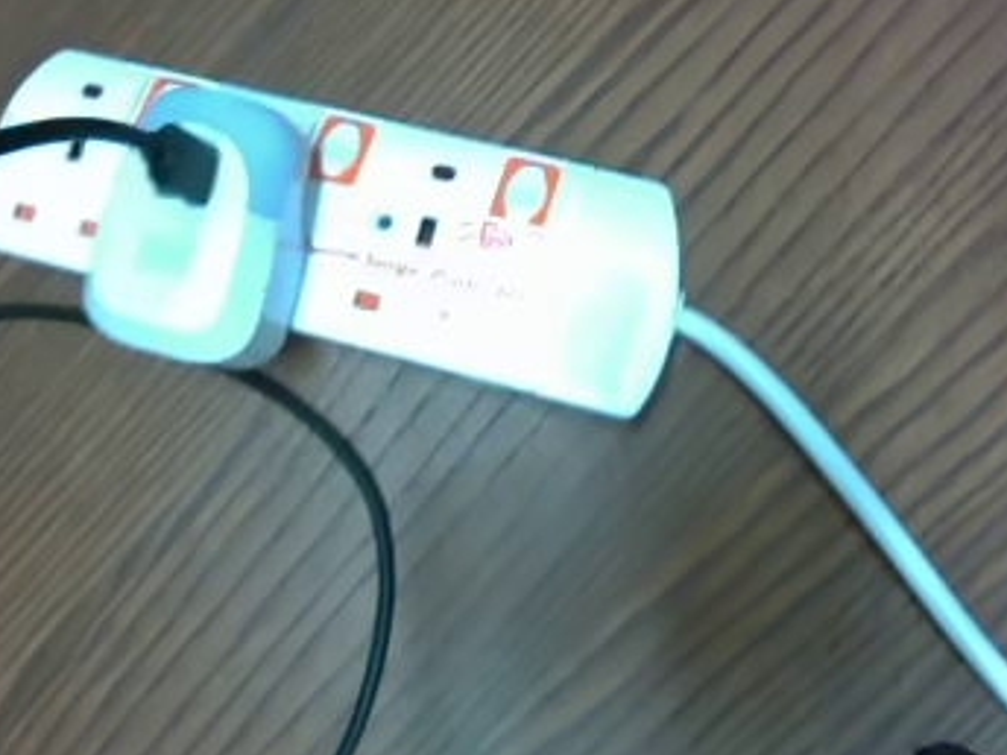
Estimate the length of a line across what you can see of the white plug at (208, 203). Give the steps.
Actual size ≈ 6.7 cm
Edges: (178, 359), (230, 95)
Size in the image = √((230 - 178)² + (359 - 95)²) = 269 px
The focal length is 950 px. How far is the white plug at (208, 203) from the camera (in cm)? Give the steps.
Depth = focal length · actual size / size in the image = 950 · 6.7 / 269 = 23.7 cm
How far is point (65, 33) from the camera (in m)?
0.307
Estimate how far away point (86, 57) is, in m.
0.284
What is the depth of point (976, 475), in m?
0.262
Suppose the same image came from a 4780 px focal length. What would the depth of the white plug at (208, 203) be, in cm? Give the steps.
Depth = focal length · actual size / size in the image = 4780 · 6.7 / 269 = 119.1 cm
